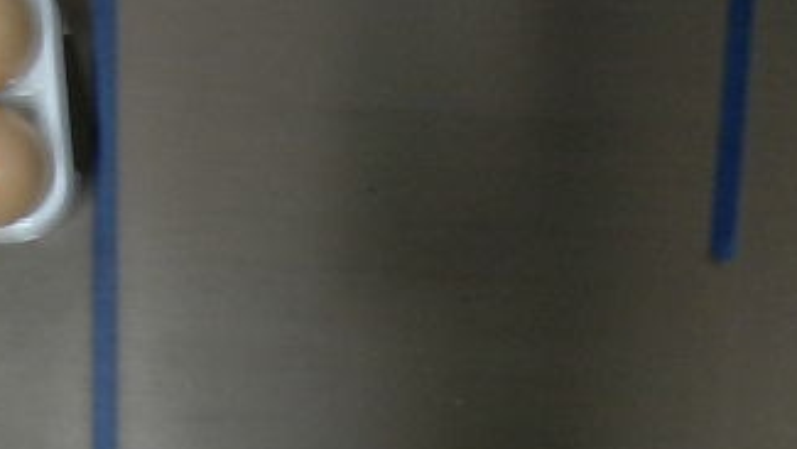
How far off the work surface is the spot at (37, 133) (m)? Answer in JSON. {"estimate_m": 0.036}
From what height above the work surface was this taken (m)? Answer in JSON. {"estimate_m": 0.442}
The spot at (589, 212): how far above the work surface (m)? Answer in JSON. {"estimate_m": 0.000}
